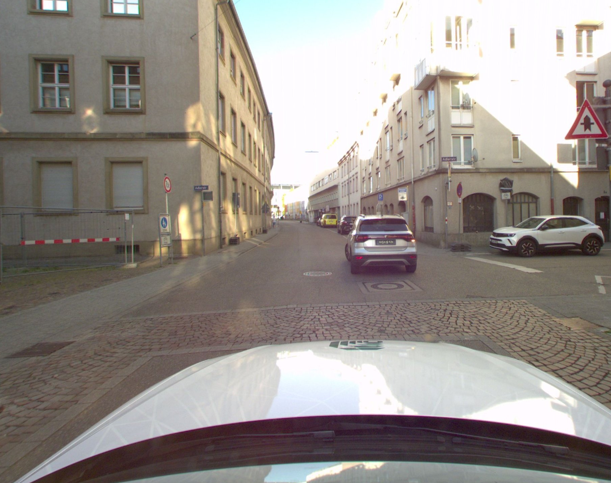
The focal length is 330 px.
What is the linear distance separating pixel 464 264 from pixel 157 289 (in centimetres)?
835

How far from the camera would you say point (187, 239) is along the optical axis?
15.0 meters

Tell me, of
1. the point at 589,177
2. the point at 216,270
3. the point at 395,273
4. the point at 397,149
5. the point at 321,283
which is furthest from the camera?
the point at 397,149

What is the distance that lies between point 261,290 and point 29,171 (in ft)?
44.5

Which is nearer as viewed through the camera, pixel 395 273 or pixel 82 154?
pixel 395 273

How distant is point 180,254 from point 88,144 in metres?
5.85

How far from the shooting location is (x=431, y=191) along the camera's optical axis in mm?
15382

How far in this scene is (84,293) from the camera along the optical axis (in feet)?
26.4

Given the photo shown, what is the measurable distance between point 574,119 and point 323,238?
19.8 meters

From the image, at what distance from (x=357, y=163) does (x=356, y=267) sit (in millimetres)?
30875

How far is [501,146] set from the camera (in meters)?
14.0

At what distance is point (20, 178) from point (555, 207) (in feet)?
77.5

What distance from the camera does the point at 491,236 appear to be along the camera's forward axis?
12451 mm

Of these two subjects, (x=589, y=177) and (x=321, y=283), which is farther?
(x=589, y=177)

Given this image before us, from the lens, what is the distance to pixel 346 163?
4555cm

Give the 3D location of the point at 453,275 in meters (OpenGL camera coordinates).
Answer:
(3.69, -0.84, -7.77)

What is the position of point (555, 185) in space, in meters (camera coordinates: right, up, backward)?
(12.02, 2.62, -14.02)

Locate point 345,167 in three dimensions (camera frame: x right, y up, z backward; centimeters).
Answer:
(594, 1068, -4688)

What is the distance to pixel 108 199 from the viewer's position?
15.0 meters

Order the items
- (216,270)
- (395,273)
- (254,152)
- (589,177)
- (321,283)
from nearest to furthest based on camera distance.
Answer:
1. (321,283)
2. (395,273)
3. (216,270)
4. (589,177)
5. (254,152)

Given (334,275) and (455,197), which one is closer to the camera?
(334,275)

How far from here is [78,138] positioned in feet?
48.6

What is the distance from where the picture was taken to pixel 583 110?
3690 millimetres
